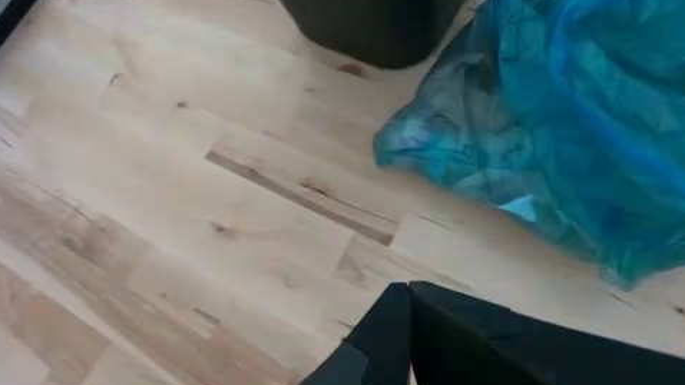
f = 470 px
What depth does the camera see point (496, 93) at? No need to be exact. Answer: about 0.32 metres
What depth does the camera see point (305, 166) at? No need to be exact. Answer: about 0.42 metres
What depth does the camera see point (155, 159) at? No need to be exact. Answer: about 0.46 metres
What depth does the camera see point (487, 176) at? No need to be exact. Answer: about 0.32 metres
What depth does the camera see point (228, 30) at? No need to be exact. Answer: about 0.50 metres
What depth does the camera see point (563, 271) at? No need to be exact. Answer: about 0.33 metres
